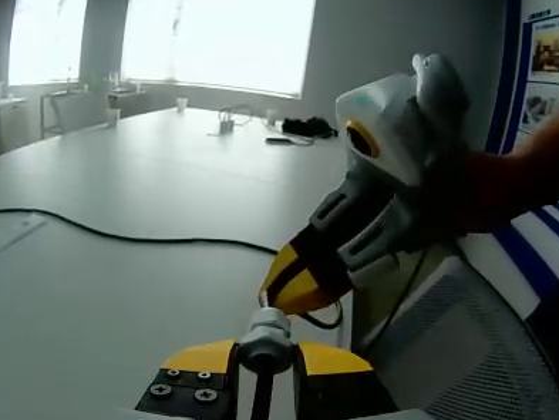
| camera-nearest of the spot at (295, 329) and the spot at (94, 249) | The spot at (295, 329). |
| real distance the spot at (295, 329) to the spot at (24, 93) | 487 cm. |
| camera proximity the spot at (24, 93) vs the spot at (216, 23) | The spot at (216, 23). |
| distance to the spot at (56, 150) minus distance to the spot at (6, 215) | 41 cm. |
